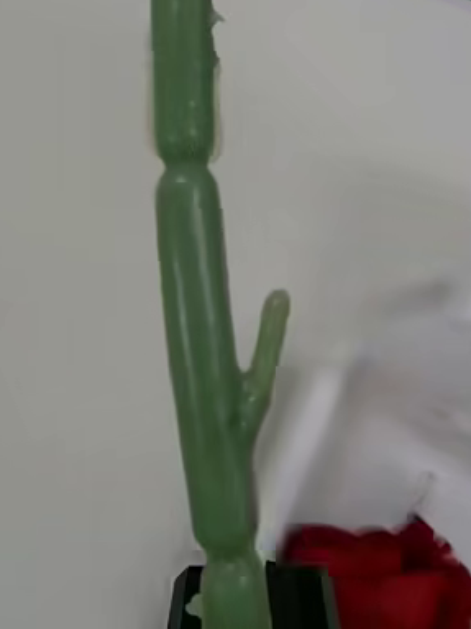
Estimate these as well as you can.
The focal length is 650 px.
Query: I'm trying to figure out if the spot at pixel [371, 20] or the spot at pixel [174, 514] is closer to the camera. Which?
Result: The spot at pixel [174, 514].
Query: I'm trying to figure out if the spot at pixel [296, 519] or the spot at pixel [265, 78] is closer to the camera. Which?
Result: The spot at pixel [296, 519].
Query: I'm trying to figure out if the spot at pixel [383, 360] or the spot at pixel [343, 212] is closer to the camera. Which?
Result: The spot at pixel [383, 360].
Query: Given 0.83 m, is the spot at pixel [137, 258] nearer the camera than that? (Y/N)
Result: Y.
